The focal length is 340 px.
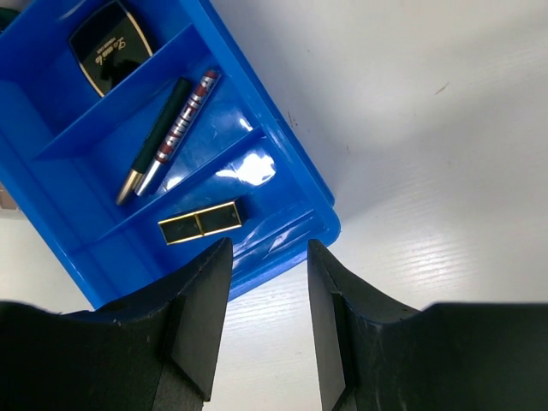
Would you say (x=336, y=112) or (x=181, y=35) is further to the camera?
(x=336, y=112)

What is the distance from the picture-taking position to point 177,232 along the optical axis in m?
0.300

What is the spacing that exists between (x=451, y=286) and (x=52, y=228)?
333 mm

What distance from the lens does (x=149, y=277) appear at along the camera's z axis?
31.4cm

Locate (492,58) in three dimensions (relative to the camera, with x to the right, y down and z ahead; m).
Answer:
(0.161, -0.111, 0.254)

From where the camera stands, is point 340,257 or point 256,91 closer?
point 256,91

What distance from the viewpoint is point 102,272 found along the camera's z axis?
272 millimetres

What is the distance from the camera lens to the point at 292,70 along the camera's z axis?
0.278 metres

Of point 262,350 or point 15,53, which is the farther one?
point 262,350

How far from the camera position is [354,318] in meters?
0.066

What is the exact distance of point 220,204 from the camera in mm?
289

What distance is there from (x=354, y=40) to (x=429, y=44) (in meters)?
0.057

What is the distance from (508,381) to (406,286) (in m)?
0.296

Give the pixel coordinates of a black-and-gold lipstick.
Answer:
(201,223)

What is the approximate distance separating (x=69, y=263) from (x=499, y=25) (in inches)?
14.57

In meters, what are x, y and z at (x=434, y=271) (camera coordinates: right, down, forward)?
(0.136, 0.060, 0.297)

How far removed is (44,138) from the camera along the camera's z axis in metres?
0.284

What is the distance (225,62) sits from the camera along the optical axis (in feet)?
0.665
